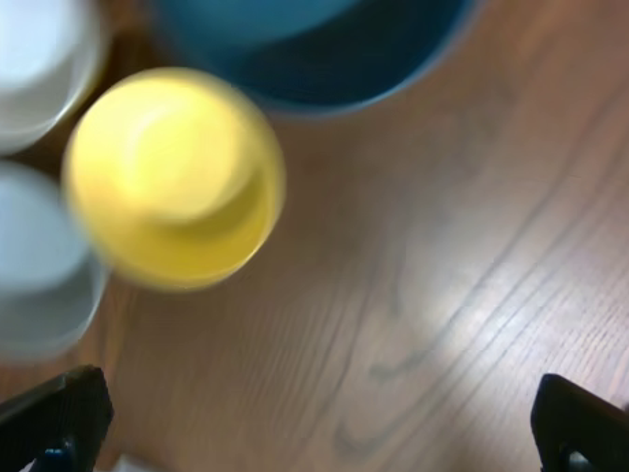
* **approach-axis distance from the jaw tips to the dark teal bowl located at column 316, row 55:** 221 millimetres
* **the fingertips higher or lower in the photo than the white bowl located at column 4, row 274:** lower
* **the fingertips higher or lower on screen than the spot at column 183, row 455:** higher
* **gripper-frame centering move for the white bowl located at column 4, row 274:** 223 millimetres to the left, then 79 millimetres down
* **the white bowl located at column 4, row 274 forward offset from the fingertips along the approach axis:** 204 millimetres
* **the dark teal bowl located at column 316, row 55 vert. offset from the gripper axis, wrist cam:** 64 millimetres up
